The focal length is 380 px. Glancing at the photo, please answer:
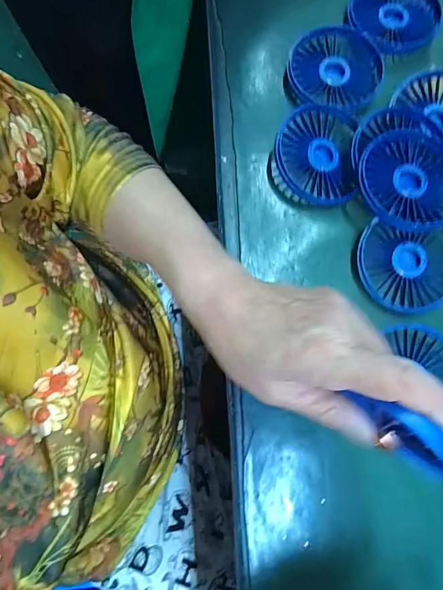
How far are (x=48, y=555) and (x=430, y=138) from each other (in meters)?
0.414

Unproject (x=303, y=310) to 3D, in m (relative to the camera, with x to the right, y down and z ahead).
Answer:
(0.043, 0.008, 0.200)

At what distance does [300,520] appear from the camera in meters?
0.282

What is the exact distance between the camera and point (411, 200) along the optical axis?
0.315m

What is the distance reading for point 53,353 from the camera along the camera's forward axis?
0.761 ft

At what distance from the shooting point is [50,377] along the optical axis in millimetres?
235

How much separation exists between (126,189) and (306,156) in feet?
0.531

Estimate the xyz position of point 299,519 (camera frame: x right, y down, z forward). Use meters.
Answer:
(0.058, 0.166, 0.282)

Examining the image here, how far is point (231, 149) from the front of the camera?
1.145 feet

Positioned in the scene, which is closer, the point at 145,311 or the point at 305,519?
the point at 305,519

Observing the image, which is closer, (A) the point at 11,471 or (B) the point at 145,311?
(A) the point at 11,471

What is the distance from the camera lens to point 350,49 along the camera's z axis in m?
0.362

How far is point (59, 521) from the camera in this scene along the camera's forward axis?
228mm

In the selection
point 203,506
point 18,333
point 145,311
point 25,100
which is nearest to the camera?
point 18,333

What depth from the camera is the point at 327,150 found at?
0.337m

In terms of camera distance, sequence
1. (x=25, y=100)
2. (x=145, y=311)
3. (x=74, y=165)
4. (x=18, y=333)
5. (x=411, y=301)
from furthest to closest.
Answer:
(x=145, y=311), (x=411, y=301), (x=74, y=165), (x=25, y=100), (x=18, y=333)

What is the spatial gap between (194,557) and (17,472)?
0.934 ft

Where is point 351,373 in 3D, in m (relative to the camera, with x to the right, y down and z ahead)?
(0.061, 0.036, 0.177)

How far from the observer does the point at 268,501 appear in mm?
284

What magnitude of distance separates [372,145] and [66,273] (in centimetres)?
26.3

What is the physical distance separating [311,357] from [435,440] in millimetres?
68

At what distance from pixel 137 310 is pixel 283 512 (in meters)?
0.211

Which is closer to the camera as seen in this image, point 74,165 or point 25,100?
point 25,100
